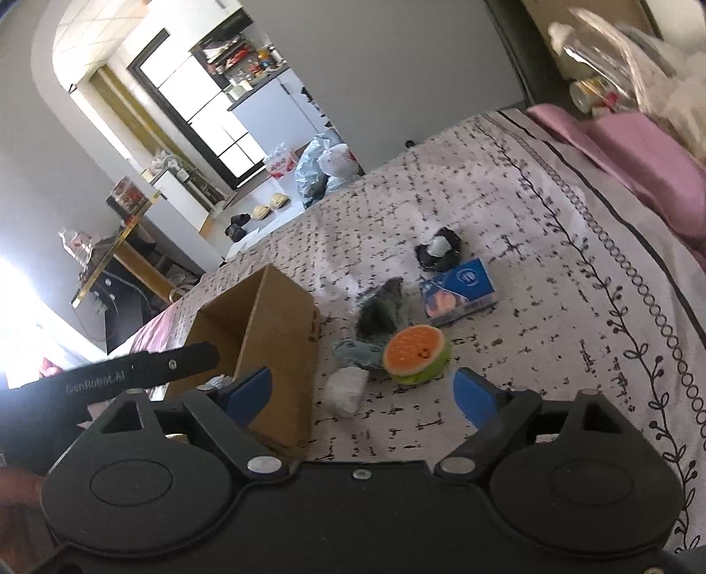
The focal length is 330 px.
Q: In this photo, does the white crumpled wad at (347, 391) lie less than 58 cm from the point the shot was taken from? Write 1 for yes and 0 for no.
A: 1
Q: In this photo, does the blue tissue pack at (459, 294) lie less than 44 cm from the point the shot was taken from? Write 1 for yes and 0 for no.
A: 1
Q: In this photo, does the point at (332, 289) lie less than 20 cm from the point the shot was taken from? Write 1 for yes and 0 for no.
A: 0
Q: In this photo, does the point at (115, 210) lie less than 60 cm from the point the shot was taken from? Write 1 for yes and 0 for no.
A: 0
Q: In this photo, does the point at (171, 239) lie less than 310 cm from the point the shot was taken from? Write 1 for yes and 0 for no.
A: 1
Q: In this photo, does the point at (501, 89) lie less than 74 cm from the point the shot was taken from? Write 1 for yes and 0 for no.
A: 0
